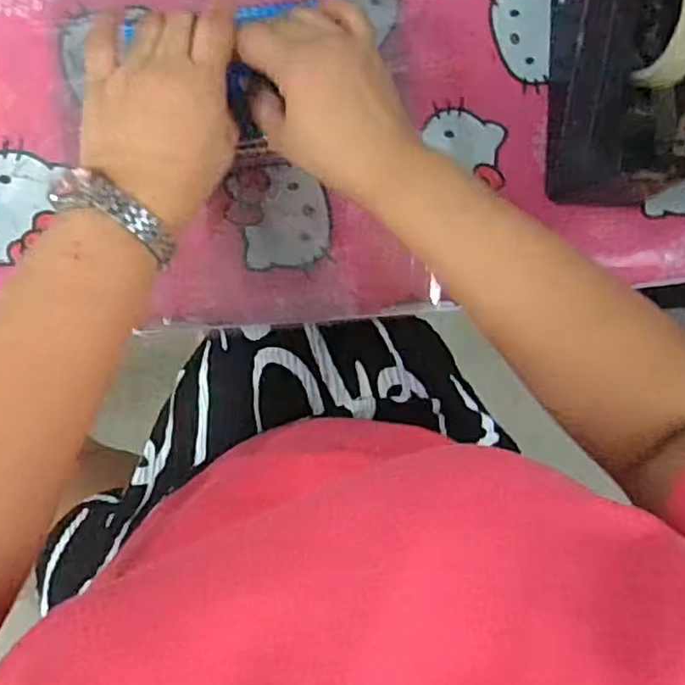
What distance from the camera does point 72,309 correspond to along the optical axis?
317mm

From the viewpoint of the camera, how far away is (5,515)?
29.3 centimetres

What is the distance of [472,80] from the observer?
0.489 metres

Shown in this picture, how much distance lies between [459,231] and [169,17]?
0.202m

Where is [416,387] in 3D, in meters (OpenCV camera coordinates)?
(0.060, 0.034, 0.533)

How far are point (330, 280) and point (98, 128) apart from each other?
0.198 m

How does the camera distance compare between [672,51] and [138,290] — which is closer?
[138,290]

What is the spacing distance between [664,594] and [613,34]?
0.379 meters

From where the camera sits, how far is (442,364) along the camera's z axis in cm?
57.2

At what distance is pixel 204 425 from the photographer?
60.2 cm

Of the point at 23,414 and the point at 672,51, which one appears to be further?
the point at 672,51

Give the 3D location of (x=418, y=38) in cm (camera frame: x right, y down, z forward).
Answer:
(5.9, -23.5, 48.2)

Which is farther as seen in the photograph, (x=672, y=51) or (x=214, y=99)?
(x=672, y=51)

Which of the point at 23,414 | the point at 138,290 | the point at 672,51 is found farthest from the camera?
the point at 672,51

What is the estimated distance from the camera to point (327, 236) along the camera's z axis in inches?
18.93

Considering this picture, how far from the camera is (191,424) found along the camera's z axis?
1.993 feet

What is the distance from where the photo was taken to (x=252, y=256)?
1.555 ft

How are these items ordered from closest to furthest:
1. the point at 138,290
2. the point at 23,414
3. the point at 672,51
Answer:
the point at 23,414, the point at 138,290, the point at 672,51

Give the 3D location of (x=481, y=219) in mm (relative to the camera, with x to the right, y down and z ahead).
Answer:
(78, -70, 359)

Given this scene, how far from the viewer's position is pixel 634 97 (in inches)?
17.12

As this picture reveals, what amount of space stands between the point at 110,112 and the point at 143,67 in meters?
0.030

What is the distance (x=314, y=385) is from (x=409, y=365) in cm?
7.9

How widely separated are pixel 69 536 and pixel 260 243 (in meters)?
0.348
